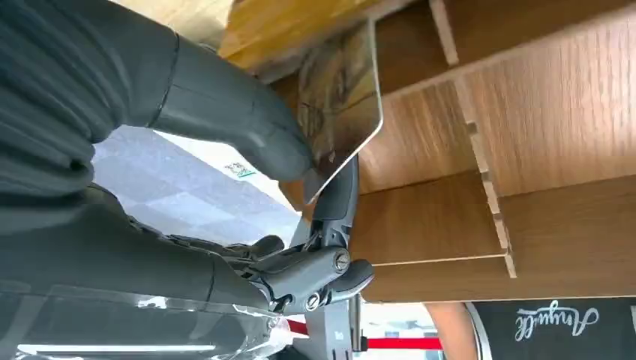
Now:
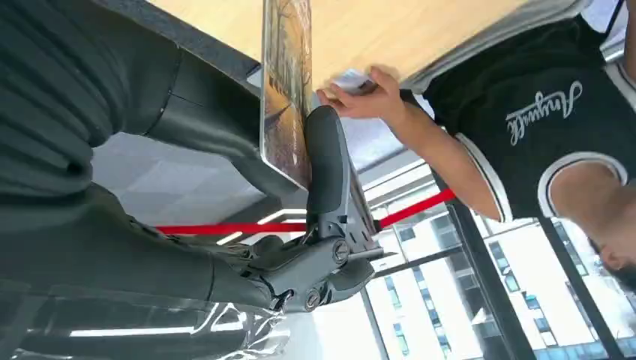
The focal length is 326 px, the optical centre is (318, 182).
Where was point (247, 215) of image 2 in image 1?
hidden
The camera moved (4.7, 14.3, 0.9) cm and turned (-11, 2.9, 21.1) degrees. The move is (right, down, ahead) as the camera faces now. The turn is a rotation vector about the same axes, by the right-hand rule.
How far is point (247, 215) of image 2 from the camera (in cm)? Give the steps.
In image 1: hidden, so can't triangulate
Estimated depth ≈ 401.3 cm
